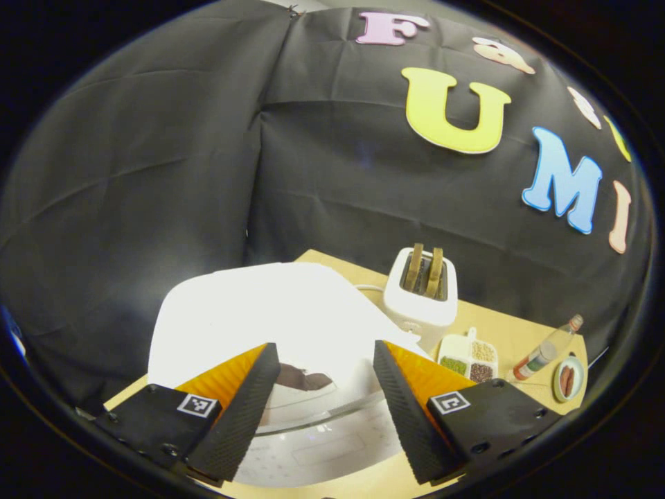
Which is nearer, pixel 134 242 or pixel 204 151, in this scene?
pixel 134 242

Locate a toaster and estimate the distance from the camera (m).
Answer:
[422,288], 0.388 m

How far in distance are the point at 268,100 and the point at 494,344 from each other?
3.955ft

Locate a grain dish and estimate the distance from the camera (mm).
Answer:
(468, 357), 392 mm

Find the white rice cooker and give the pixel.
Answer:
(264, 326)

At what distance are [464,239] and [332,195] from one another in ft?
1.58

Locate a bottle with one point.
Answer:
[546, 348]

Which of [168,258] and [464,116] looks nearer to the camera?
[464,116]

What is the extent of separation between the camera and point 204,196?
655 mm

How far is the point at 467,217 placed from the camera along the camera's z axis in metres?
0.59

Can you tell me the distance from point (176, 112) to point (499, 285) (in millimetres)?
1252

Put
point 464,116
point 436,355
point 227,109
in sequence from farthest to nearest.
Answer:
point 227,109
point 464,116
point 436,355

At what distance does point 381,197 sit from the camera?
687mm

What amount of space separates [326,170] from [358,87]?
1.197 feet

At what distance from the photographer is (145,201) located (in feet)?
1.58

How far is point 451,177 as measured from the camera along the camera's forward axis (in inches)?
22.29

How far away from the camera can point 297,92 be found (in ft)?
1.98

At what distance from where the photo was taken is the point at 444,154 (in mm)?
545

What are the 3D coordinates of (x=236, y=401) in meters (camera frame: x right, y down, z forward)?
(-0.042, 0.078, 0.070)

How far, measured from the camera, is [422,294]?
0.38 metres

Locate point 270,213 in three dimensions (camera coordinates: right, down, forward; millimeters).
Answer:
(-263, -174, 904)
